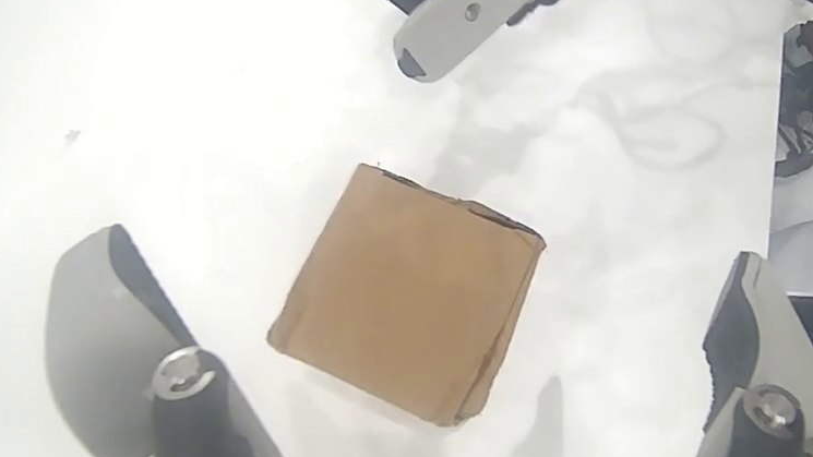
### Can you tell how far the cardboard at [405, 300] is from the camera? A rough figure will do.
~20 centimetres

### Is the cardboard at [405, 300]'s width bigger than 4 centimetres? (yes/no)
yes

